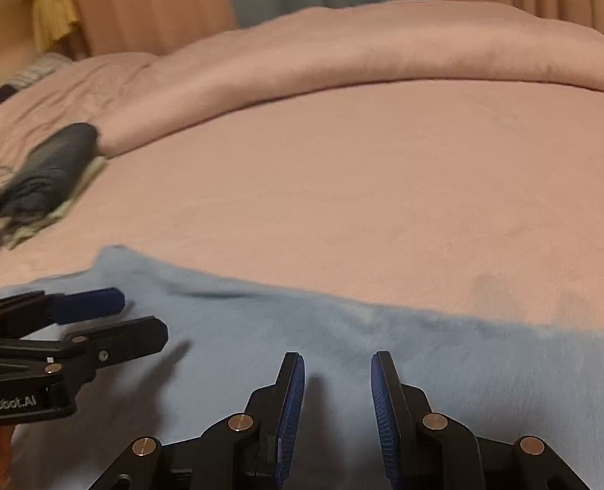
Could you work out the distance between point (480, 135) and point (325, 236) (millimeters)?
roughly 202 millimeters
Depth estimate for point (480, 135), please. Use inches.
Estimated at 11.2 inches.
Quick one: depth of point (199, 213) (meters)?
Looks like 0.306 meters.
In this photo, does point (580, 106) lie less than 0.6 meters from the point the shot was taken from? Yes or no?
yes
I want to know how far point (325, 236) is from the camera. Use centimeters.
I'd say 22.9 centimeters.
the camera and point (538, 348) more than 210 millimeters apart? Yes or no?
no
